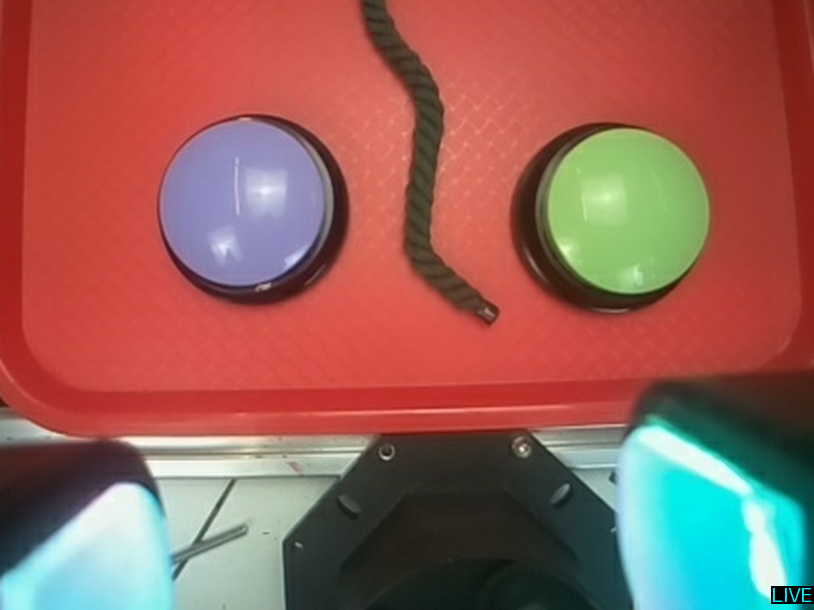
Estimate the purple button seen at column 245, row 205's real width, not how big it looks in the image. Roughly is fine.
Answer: 0.08 meters
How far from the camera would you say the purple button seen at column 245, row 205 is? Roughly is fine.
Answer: 0.26 meters
